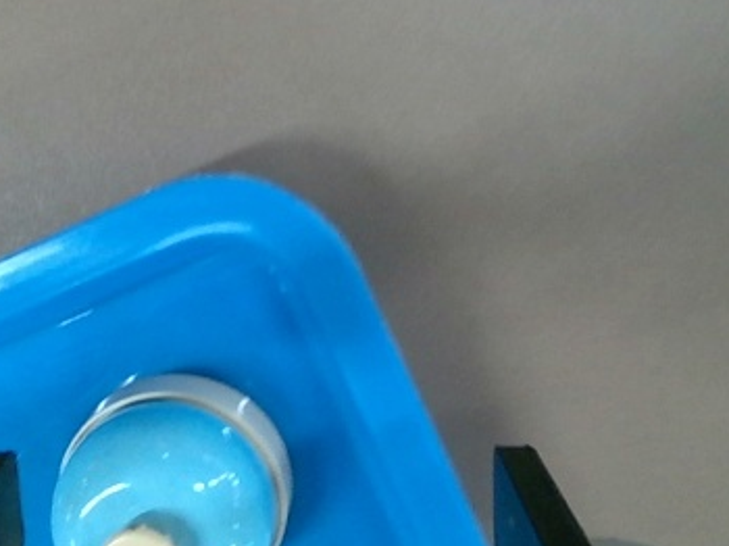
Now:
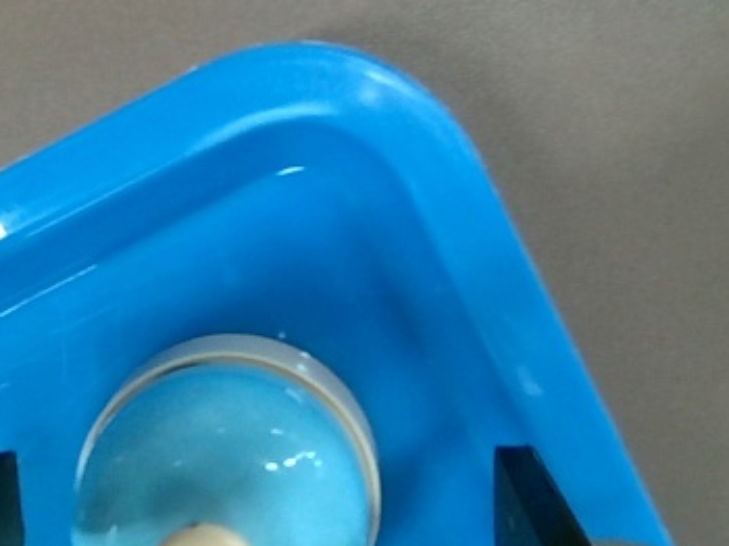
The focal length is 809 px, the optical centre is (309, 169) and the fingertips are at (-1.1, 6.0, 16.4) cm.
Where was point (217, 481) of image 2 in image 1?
[157, 495]
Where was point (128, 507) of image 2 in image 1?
[90, 509]
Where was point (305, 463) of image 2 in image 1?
[225, 483]
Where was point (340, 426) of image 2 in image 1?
[258, 453]
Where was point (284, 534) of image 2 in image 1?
[205, 533]
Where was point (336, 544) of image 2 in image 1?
[246, 542]
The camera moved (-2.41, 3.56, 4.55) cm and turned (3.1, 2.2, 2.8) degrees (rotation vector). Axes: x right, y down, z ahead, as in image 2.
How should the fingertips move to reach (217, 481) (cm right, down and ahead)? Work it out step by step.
Same point in image 1: (157, 495)
Lens distortion: small
Corrected for the turn = (157, 495) rotated by (-3.1, -2.2, -2.8) degrees = (138, 558)
Parallax in x = 138 - 217 = -79 px
Pixels from centre = 138 - 309 = -171 px
Depth = (focal length * move right - pixels from centre * move ahead) / parallax = (809 * (-2.41) - (-171) * 4.55) / (-79) = (-1949.69 - (-778.05)) / (-79) = -1171.64 / (-79) = 14.8 cm
Right of the camera = (x - centre x) * depth / focal length = (217 - 309) * 14.8 / 809 = -1.7 cm
Down from the camera = (y - centre y) * depth / focal length = (481 - 169) * 14.8 / 809 = 5.7 cm
From the fingertips = (right, down, depth) - fingertips = (-1.7, 5.7, 14.8) - (-1.1, 6.0, 16.4) = (-0.6, -0.3, -1.6) cm
Is that point where the fingertips would close? yes
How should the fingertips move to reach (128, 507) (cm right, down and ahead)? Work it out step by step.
Same point in image 1: (90, 509)
Lens distortion: small
Corrected for the turn = (90, 509) rotated by (-3.1, -2.2, -2.8) degrees = (69, 577)
Parallax in y = 577 - 507 = 70 px
Pixels from centre = 577 - 169 = 408 px
Depth = (focal length * move down - pixels from centre * move ahead) / parallax = (809 * 3.56 - 408 * 4.55) / 70 = (2880.04 - 1856.4) / 70 = 1023.64 / 70 = 14.6 cm
Right of the camera = (x - centre x) * depth / focal length = (128 - 309) * 14.6 / 809 = -3.3 cm
Down from the camera = (y - centre y) * depth / focal length = (507 - 169) * 14.6 / 809 = 6.1 cm
From the fingertips = (right, down, depth) - fingertips = (-3.3, 6.1, 14.6) - (-1.1, 6.0, 16.4) = (-2.2, 0.1, -1.8) cm
Is that point where the fingertips would close? maybe
